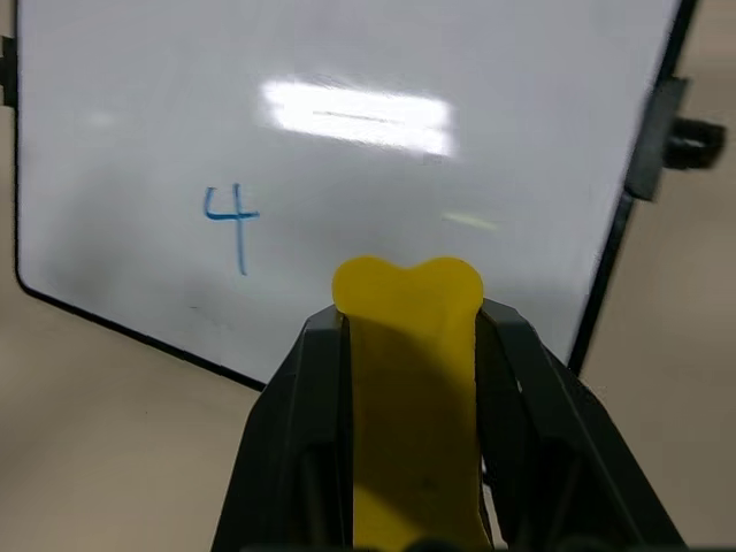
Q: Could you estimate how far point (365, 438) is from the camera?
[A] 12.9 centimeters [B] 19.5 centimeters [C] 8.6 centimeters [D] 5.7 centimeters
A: C
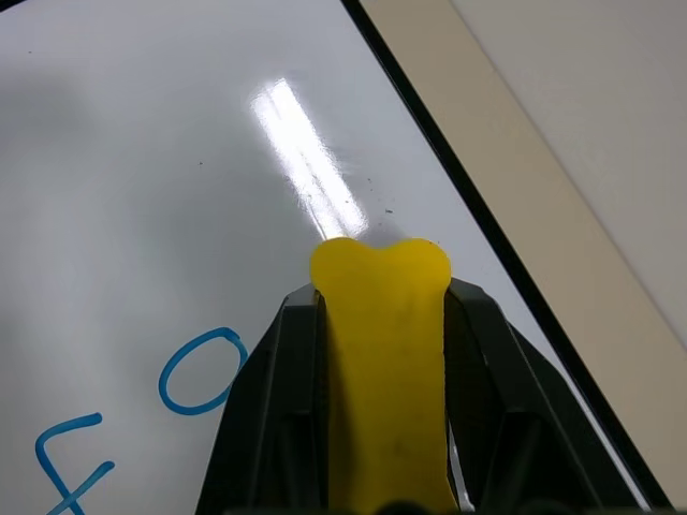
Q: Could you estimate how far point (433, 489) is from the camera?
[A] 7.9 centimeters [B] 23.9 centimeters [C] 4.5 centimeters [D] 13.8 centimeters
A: A
